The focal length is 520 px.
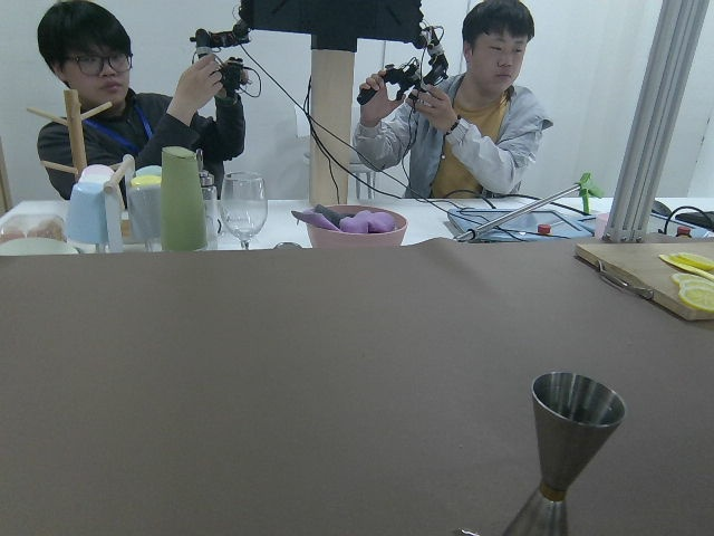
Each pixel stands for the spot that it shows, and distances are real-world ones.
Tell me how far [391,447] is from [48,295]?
17.66 inches

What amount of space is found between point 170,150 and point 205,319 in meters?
0.331

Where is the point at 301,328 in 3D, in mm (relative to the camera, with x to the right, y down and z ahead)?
(-60, 63, 562)

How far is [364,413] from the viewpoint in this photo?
434 mm

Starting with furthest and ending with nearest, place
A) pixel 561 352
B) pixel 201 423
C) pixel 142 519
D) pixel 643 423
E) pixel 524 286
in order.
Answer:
pixel 524 286 → pixel 561 352 → pixel 643 423 → pixel 201 423 → pixel 142 519

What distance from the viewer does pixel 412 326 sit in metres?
0.582

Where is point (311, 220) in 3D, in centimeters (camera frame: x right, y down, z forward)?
(-8.1, -8.9, 91.5)

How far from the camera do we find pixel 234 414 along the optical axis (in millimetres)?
423

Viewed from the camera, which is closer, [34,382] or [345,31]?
[34,382]

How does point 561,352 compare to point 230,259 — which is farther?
point 230,259

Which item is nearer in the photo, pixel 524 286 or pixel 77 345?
pixel 77 345

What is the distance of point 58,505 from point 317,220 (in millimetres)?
642

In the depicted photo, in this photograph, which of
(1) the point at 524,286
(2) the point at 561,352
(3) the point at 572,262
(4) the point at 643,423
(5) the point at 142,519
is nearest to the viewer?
(5) the point at 142,519

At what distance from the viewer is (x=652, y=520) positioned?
34.5 centimetres

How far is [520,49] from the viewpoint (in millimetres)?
1377

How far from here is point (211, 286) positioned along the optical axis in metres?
0.651

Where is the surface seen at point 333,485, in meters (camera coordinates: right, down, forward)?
(-0.017, 0.148, 0.359)

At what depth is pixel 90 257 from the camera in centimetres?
71.1

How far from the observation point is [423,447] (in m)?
0.400

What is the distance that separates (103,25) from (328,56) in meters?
0.521

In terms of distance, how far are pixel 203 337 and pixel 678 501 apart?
430 millimetres

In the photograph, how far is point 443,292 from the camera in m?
0.676

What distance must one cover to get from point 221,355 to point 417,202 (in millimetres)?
1091
